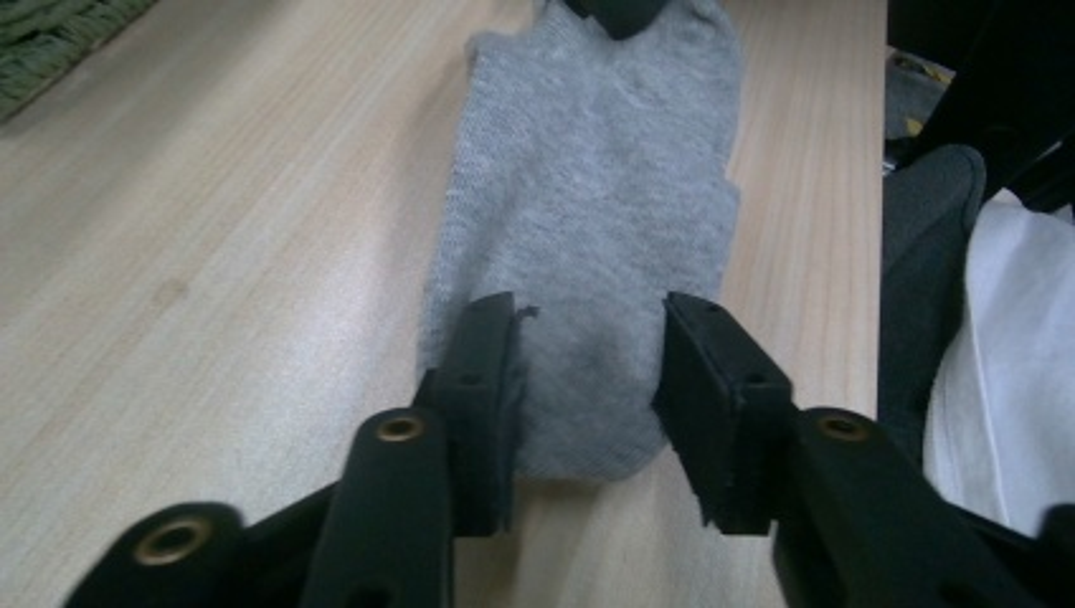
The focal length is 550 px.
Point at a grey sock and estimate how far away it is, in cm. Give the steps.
Location: (597, 216)
Opposite edges: (444, 205), (726, 257)
Apparent span = sqrt((726 - 444)^2 + (257 - 205)^2) = 287 px
Physical span ≈ 6.2 cm
Depth = focal length * physical span / apparent span = 550 * 6.2 / 287 = 11.9 cm
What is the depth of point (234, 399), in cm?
10.1
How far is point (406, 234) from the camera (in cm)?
12.3
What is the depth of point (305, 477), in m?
0.097
